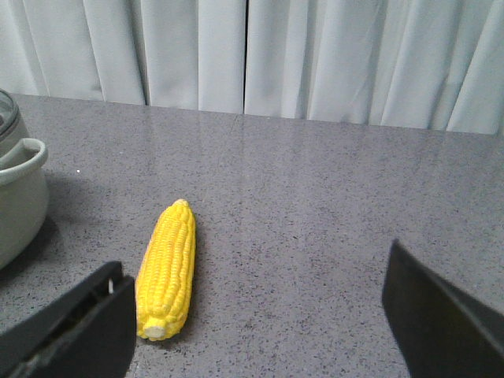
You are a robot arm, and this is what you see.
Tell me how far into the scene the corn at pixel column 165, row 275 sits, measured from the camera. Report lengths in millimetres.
I'd say 336 mm.

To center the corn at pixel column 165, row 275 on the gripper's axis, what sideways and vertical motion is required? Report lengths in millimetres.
It's 77 mm left and 124 mm down in the gripper's frame.

